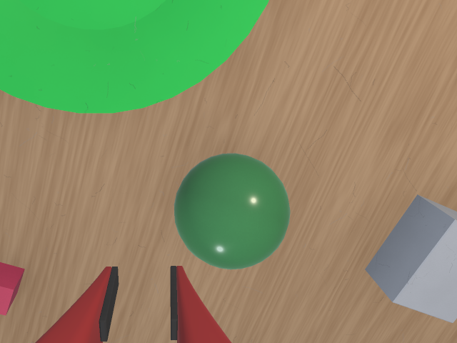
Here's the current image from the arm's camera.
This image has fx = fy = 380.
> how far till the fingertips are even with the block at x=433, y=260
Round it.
around 7 centimetres
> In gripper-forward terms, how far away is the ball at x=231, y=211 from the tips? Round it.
around 4 centimetres
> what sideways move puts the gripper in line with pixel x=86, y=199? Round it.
4 centimetres left
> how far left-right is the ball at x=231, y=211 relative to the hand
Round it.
4 centimetres right
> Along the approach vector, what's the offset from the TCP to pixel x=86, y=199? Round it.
around 10 centimetres
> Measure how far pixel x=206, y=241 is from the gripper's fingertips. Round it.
around 5 centimetres
